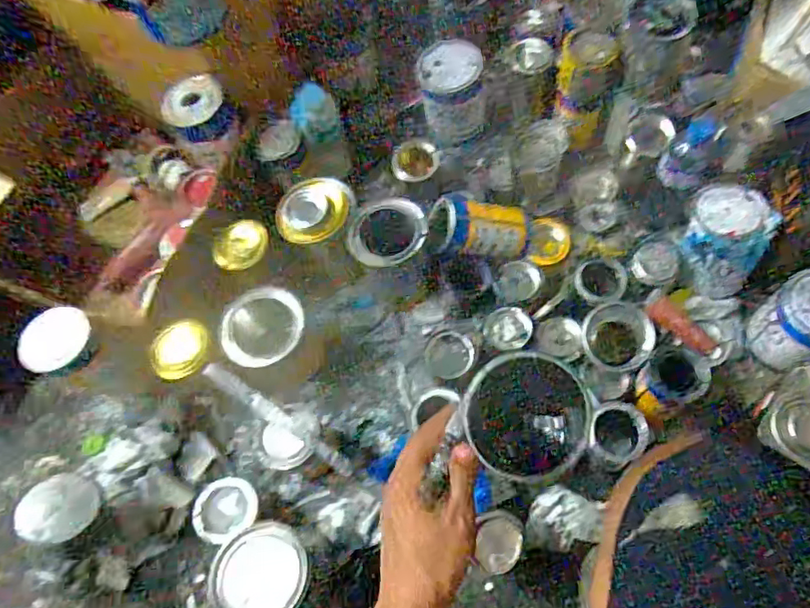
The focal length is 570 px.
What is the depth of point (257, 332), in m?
0.752
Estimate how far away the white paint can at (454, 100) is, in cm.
95.4
